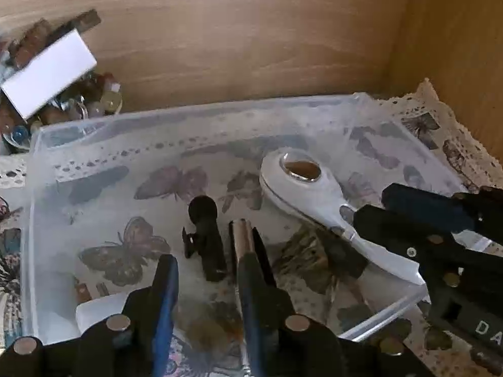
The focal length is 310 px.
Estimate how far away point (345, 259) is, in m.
0.192
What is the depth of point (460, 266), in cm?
9.3
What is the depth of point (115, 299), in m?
0.130
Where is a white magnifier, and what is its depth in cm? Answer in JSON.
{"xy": [305, 182], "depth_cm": 20.0}
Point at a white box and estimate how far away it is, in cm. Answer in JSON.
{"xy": [48, 71], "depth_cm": 19.2}
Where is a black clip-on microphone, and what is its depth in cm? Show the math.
Location: (206, 238)
Edges: (183, 242), (220, 236)
Span in the image = √((220 - 183)² + (242 - 236)²) = 37 px
Actual span ≈ 2.3 cm
Distance = focal length · actual span / span in the image = 310 · 2.3 / 37 = 19.3 cm
